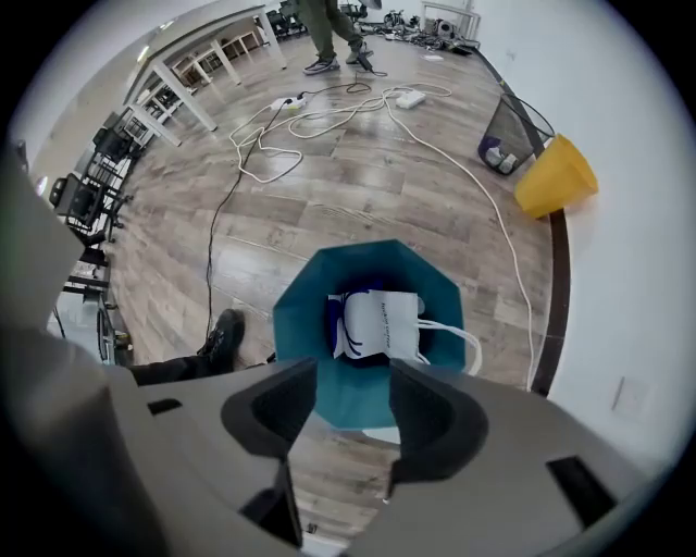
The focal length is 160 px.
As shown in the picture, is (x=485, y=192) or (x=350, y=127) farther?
(x=350, y=127)

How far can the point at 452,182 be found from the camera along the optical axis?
19.80 inches

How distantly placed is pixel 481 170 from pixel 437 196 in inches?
11.08

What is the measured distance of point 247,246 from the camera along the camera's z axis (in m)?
0.540

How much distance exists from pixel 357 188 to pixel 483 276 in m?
0.515

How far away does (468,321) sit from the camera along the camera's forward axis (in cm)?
43.5

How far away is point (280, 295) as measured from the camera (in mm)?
499

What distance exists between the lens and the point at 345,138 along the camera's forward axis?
579mm

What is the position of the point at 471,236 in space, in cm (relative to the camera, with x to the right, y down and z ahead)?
(39.7, -14.5, 47.0)

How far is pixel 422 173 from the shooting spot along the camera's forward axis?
1.705ft

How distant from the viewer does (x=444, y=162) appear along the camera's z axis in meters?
0.518

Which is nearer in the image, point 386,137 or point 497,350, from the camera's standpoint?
point 497,350

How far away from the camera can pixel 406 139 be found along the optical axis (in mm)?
550

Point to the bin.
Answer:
(317, 317)

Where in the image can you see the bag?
[381, 323]

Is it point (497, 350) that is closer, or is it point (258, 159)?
point (497, 350)

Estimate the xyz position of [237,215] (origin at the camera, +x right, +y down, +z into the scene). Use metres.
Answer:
(-0.464, -0.261, 0.568)

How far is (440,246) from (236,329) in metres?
0.715

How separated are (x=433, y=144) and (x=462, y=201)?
0.303 metres
